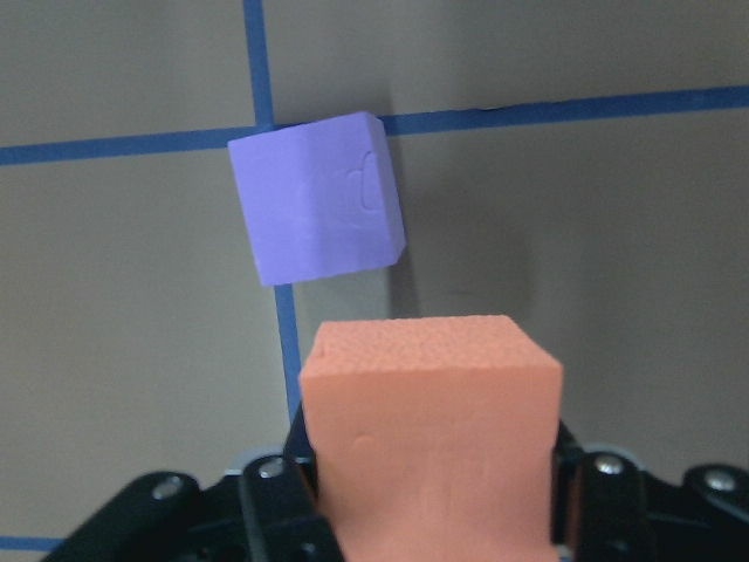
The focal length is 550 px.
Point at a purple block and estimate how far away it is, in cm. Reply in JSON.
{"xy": [316, 182], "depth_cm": 21.8}
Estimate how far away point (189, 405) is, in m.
0.312
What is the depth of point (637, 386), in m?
0.278
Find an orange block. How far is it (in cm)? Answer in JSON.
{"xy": [433, 412], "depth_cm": 11.9}
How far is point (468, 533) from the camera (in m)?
0.126
